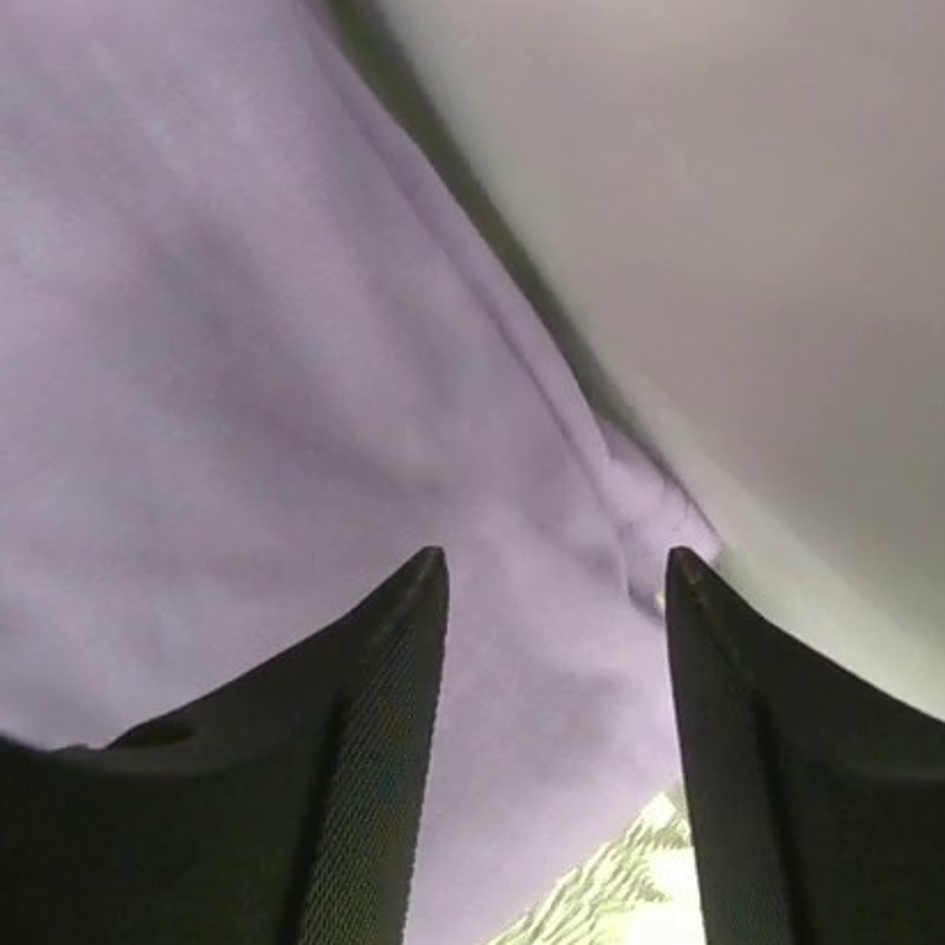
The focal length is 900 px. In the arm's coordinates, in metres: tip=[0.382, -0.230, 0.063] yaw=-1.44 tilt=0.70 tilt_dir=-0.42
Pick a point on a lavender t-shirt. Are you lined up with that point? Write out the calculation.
Lavender t-shirt: pixel (182, 356)
Going straight down, the gripper lands at: (475, 491)
Gap right in the image ≈ -0.053 m
Gap up in the image ≈ 0.030 m
Image right, in the arm's axes = (cos(yaw), sin(yaw)) = (cos(-1.44), sin(-1.44)) = (0.130, -0.991)
Image up, in the arm's axes = (-sin(yaw), cos(yaw)) = (0.991, 0.130)
Move = gap right × image right + gap up × image up = -0.053 × (0.130, -0.991) + 0.030 × (0.991, 0.130) = (0.023, 0.056) m
New position = tip + move = (0.382, -0.230) + (0.023, 0.056) = (0.405, -0.174) m
Length of the move = √(0.023² + 0.056²) = 0.061 m
Lined up (within 0.02 m)? 0.061 ≥ 0.02, so no
